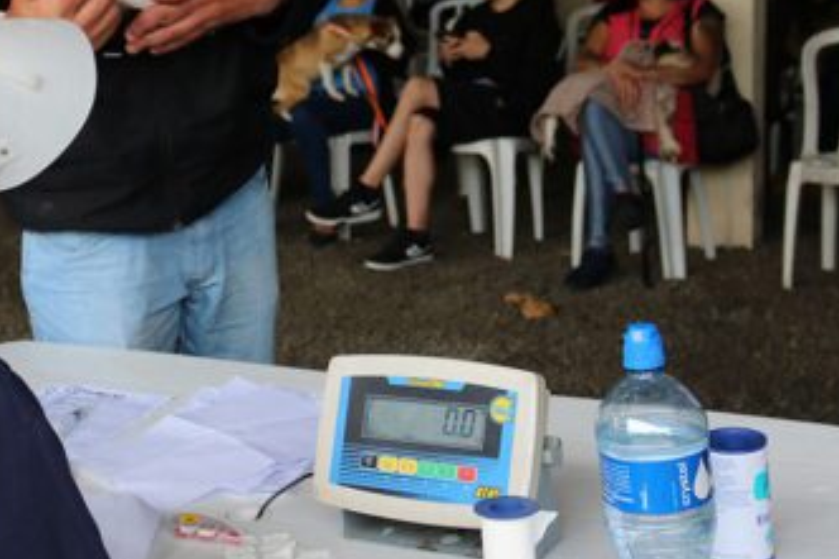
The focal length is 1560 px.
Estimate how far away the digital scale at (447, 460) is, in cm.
141.5
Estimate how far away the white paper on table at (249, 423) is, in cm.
176.0
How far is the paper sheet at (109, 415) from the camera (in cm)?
181.2
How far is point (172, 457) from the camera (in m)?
1.635
